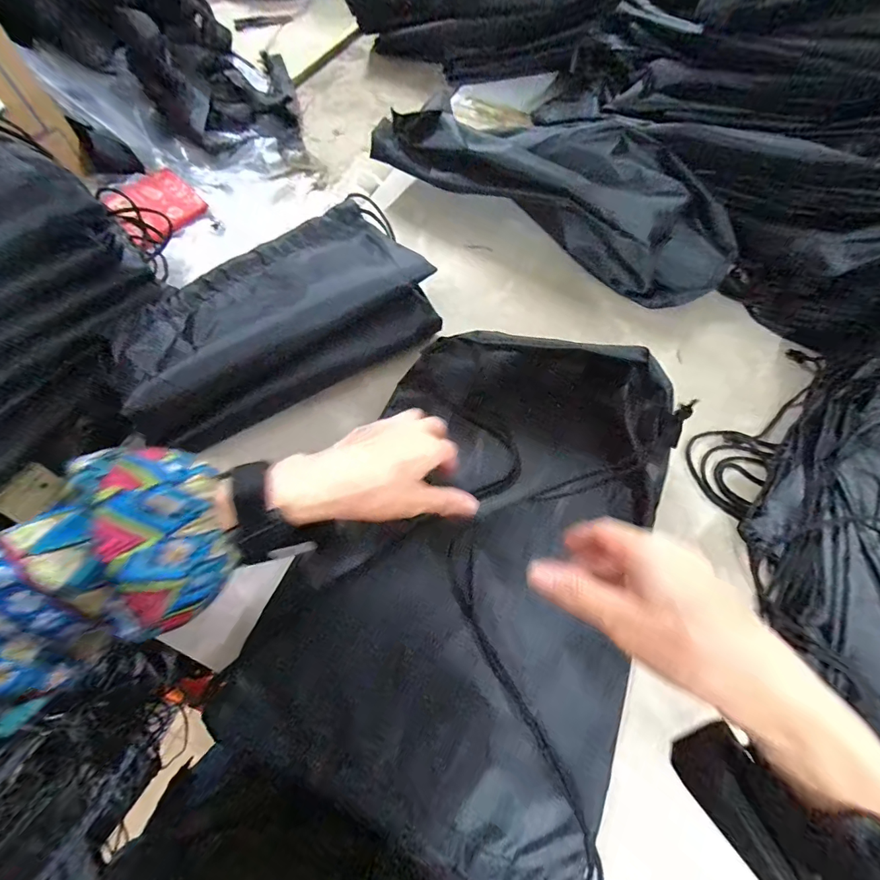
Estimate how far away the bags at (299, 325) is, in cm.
41.1
